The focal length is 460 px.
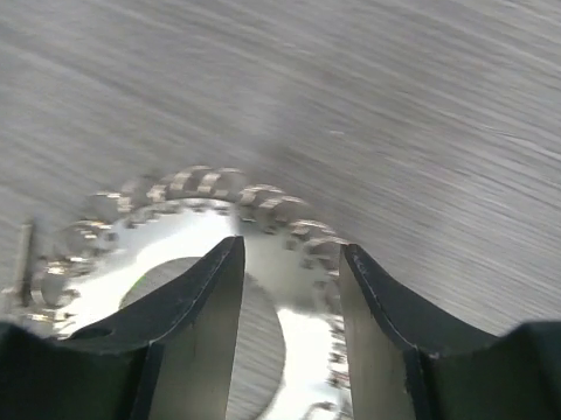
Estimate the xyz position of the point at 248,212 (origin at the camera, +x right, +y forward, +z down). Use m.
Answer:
(-0.014, 0.209, 0.001)

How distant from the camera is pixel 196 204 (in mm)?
211

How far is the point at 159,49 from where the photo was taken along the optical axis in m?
0.209

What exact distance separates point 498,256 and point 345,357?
82 mm

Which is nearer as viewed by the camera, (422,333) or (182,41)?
(422,333)

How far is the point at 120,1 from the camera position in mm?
210

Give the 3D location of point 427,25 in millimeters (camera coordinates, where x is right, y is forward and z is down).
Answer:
(64, 194, -80)

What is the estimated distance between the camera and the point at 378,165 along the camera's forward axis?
200 mm

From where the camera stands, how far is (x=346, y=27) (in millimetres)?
198

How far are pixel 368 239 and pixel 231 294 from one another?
3.52 inches

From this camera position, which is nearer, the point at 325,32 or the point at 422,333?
the point at 422,333

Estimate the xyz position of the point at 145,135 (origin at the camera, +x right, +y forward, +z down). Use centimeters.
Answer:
(-6.2, 21.2, -3.4)

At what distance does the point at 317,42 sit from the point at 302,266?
10.0 cm

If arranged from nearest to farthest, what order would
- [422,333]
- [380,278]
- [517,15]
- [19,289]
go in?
1. [422,333]
2. [380,278]
3. [517,15]
4. [19,289]

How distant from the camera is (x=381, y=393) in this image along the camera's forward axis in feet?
0.265

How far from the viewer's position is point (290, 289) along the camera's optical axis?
8.21 inches

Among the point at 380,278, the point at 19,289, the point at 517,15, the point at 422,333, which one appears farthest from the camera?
the point at 19,289

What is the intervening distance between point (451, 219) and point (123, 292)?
0.154 m

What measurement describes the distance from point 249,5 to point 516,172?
13.8cm

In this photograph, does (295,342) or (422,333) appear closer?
(422,333)

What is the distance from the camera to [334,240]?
0.672 ft

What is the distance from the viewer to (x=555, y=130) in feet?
0.623

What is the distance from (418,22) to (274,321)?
0.147m
